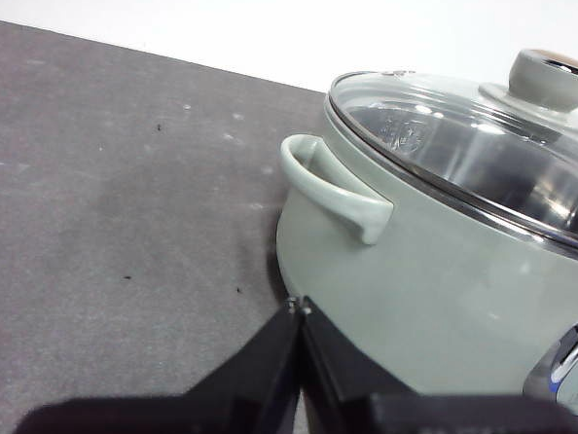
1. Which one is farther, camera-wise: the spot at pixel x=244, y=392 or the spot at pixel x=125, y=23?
spot at pixel x=125, y=23
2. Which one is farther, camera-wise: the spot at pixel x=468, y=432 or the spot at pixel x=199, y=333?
spot at pixel x=199, y=333
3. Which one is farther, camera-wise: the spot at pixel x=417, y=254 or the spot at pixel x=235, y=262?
spot at pixel x=235, y=262
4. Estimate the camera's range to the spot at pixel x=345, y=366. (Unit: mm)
89
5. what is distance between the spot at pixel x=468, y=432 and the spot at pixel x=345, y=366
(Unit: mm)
39
